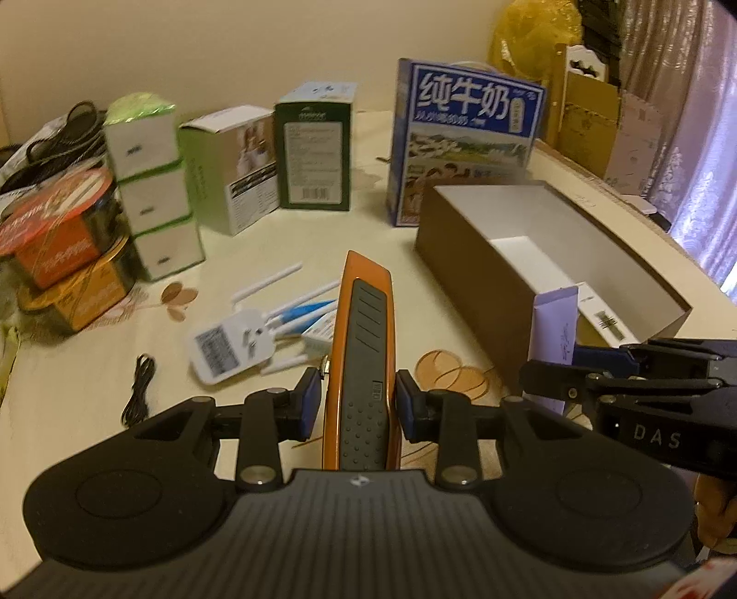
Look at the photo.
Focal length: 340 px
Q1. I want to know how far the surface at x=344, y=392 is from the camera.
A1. 13.5 centimeters

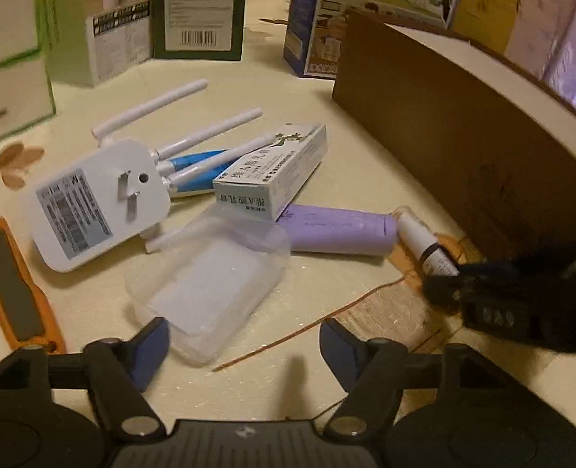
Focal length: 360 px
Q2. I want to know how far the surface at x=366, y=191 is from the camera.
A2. 30.2 centimeters

